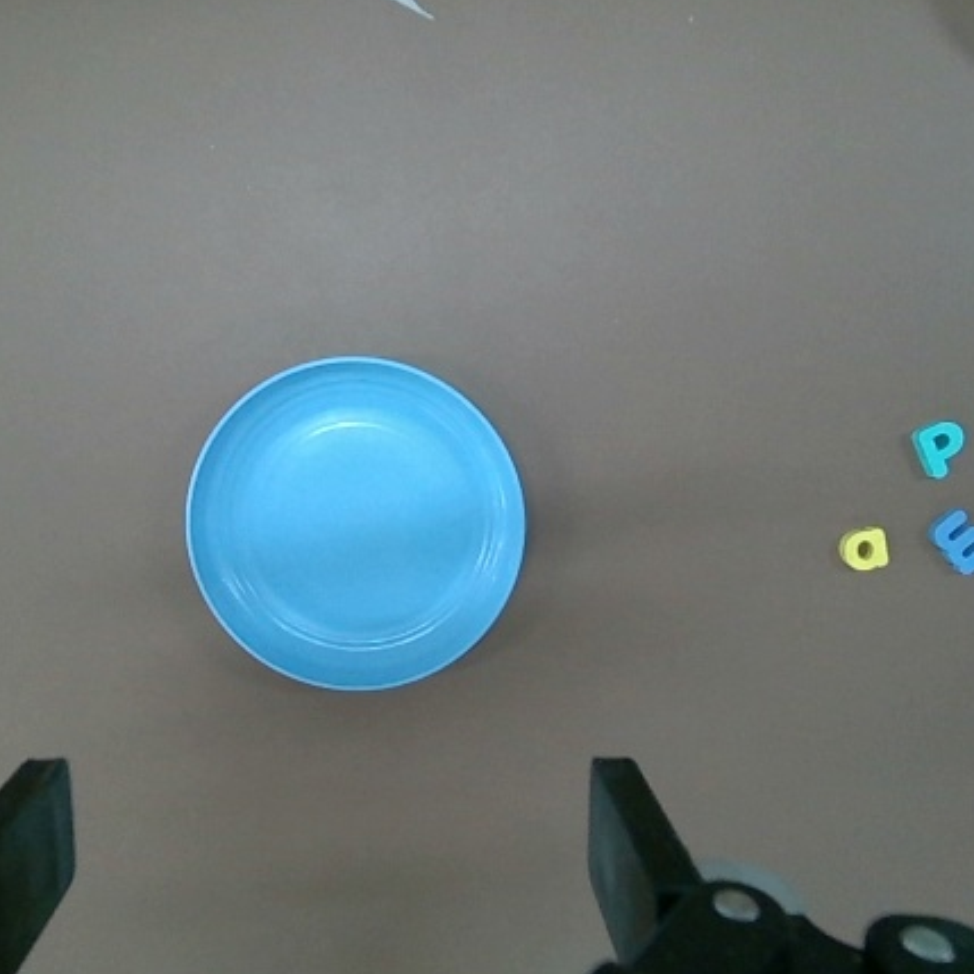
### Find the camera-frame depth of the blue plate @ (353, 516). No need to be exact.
53 centimetres

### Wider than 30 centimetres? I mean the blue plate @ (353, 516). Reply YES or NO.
NO

